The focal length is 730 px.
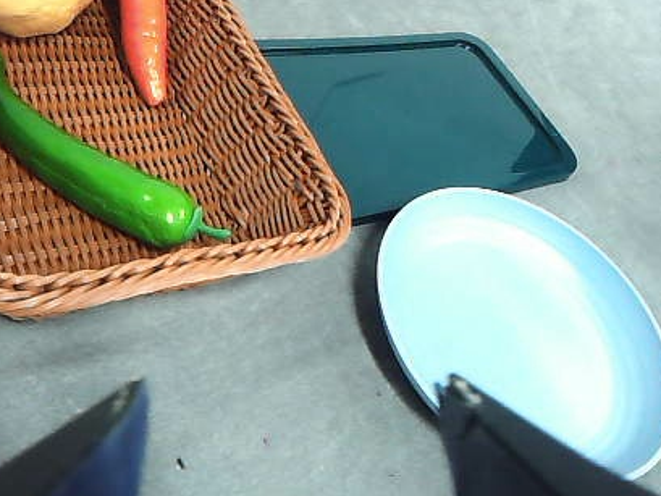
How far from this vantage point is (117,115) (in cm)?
41.8

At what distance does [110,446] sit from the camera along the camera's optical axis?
0.347 feet

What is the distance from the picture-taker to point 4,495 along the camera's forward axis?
0.086 metres

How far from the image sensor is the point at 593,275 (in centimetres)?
50.3

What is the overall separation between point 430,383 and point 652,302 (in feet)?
0.709

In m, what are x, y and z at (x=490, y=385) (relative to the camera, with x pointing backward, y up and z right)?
(-0.424, -0.079, 0.091)

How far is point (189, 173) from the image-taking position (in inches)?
16.38

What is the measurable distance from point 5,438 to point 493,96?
18.03 inches

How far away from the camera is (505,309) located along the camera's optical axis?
0.468 metres

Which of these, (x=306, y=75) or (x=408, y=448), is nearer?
(x=408, y=448)

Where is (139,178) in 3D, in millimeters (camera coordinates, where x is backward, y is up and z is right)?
(-356, 34, -93)

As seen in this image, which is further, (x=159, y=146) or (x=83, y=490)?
(x=159, y=146)

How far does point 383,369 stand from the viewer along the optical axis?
402 millimetres

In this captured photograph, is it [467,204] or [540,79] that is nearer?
[467,204]

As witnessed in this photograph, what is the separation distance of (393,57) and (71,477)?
533mm

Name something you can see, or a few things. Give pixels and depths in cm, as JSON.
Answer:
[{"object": "dark green tray", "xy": [414, 115], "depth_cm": 55.1}, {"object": "green pepper", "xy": [91, 172], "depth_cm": 35.1}]

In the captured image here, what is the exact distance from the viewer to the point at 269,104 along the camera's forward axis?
40.4cm

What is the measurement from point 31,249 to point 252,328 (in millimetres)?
117
